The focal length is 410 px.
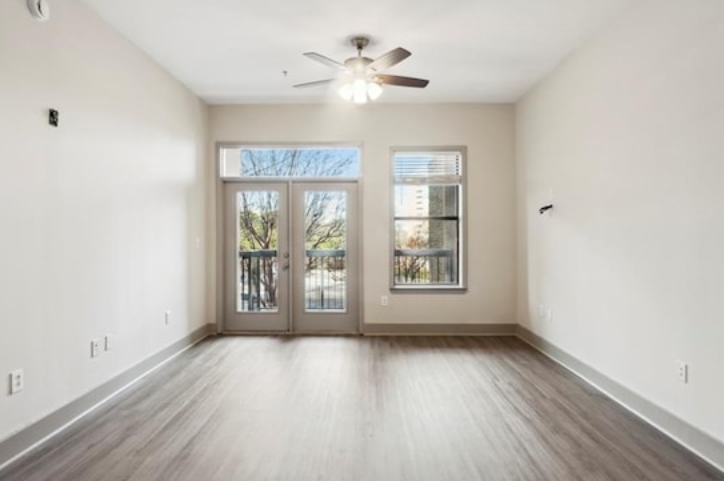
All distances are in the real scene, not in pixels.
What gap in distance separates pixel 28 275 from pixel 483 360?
3.77 meters

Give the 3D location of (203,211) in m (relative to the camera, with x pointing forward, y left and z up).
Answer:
(5.06, 1.98, 0.37)

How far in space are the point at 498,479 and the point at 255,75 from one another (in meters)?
3.99

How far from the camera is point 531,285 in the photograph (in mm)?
4811

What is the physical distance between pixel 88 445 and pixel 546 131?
15.5 feet

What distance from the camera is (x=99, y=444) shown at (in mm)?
2493

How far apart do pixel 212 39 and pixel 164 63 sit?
799 millimetres

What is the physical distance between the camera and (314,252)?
526cm

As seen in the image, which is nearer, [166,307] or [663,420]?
[663,420]

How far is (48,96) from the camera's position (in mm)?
2516

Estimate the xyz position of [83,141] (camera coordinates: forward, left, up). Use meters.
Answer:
(2.83, 1.97, 0.70)

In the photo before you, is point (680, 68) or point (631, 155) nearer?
point (680, 68)

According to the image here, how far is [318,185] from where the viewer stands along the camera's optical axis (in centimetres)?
523

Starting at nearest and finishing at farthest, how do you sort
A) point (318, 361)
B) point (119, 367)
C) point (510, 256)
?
point (119, 367)
point (318, 361)
point (510, 256)

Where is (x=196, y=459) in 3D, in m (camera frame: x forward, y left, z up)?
(2.33, 0.93, -1.23)

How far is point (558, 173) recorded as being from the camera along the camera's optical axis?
13.5 ft

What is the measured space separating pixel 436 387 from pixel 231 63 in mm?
3502

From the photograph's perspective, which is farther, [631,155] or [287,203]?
[287,203]

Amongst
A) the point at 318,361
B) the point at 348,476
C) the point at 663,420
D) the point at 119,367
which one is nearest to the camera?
the point at 348,476

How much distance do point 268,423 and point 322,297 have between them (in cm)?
257

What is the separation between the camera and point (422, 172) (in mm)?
5250

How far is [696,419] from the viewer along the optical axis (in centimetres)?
246

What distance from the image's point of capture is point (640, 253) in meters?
2.90
